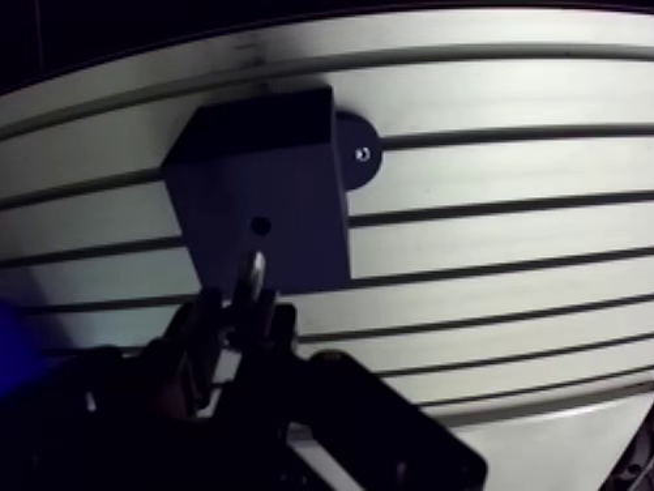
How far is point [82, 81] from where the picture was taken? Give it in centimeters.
24.6
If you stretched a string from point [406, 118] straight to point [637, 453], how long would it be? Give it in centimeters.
49.6
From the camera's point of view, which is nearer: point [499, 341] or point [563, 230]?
point [563, 230]
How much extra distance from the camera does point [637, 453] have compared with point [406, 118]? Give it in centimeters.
20.7
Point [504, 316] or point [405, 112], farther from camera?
point [504, 316]
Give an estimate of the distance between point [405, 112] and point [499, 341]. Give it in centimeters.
20.5
